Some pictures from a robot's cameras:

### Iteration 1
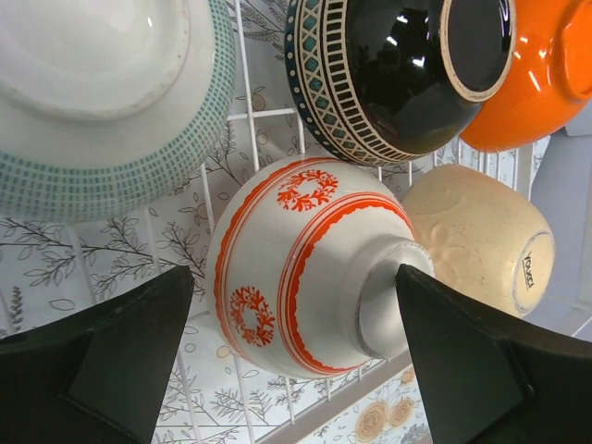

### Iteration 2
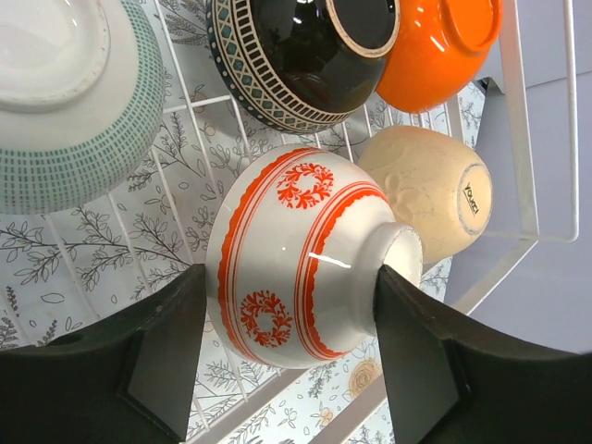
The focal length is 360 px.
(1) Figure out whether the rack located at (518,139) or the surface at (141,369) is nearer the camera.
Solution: The surface at (141,369)
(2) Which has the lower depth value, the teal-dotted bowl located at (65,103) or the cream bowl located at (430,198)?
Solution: The teal-dotted bowl
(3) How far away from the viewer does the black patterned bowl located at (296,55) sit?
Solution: 17.2 cm
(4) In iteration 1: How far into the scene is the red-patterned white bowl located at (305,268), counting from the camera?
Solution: 13.3 cm
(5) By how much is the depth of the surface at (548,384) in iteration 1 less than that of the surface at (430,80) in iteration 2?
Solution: 19.1 cm
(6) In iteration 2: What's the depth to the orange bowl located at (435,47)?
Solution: 23.2 cm
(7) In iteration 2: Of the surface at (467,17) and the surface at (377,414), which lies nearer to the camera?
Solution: The surface at (467,17)
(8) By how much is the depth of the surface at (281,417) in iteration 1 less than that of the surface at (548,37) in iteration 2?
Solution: 12.0 cm
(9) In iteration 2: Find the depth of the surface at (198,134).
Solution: 22.2 cm
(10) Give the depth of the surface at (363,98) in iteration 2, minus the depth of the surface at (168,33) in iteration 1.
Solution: 12.1 cm
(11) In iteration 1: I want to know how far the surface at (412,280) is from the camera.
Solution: 12.7 cm
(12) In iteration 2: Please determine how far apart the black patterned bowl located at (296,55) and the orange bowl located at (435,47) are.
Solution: 11.3 cm
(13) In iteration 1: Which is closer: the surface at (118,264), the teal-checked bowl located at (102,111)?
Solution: The teal-checked bowl located at (102,111)
